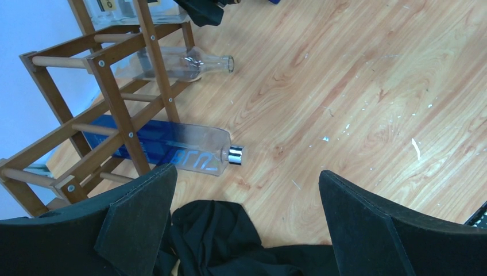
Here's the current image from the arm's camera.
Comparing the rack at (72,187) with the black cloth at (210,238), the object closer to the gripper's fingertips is the rack.
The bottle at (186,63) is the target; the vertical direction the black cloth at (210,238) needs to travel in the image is up.
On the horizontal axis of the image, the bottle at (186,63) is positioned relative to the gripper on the left.
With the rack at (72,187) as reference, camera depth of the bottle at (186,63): farther.
